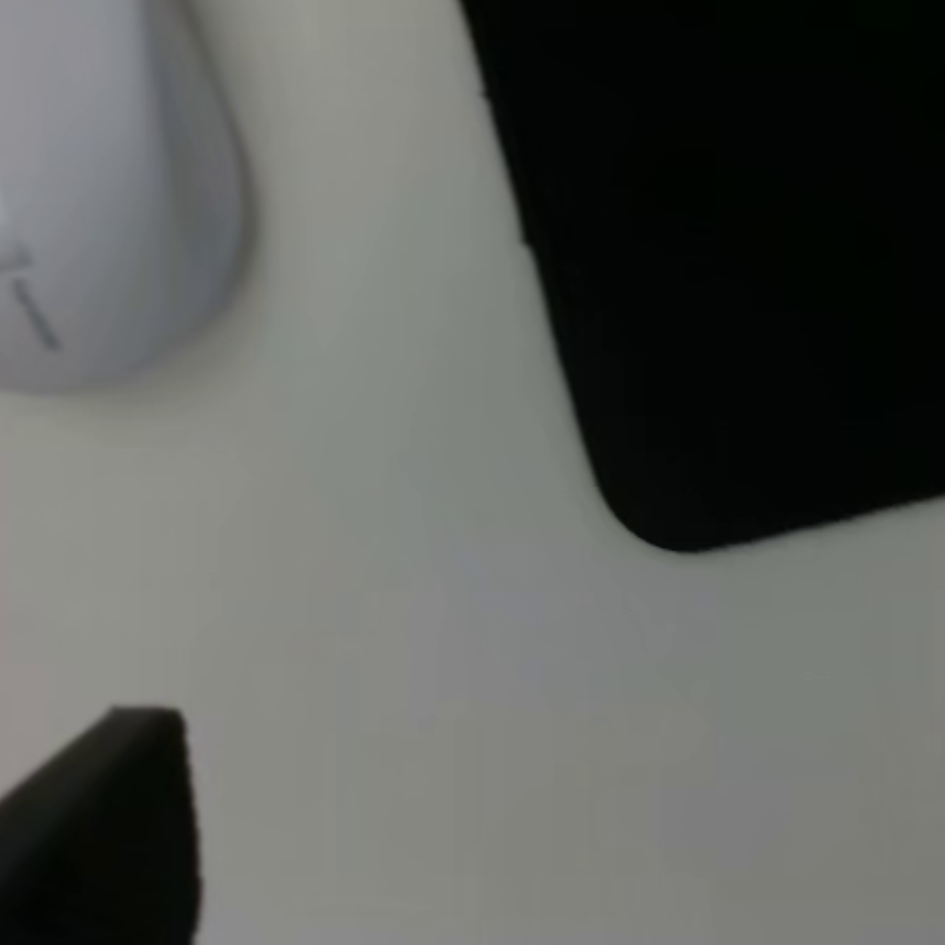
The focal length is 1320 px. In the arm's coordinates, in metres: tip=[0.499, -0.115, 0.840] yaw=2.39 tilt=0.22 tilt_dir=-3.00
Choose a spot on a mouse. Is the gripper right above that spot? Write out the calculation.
Mouse: pixel (58, 172)
Where the gripper would land: (501, 458)
Offset right in the picture ≈ -0.063 m
Offset up in the picture ≈ 0.050 m
Picture right, in the arm's axes = (cos(yaw), sin(yaw)) = (cos(2.39), sin(2.39)) = (-0.731, 0.683)
Picture up, in the arm's axes = (-sin(yaw), cos(yaw)) = (-0.683, -0.731)
Move = offset right · picture right + offset up · picture up = -0.063 · (-0.731, 0.683) + 0.050 · (-0.683, -0.731) = (0.012, -0.080) m
Target = tip + move = (0.499, -0.115) + (0.012, -0.080) = (0.511, -0.195) m
Distance to move = √(0.012² + (-0.080)²) = 0.081 m
Lined up (within 0.02 m)? 0.081 ≥ 0.02, so no
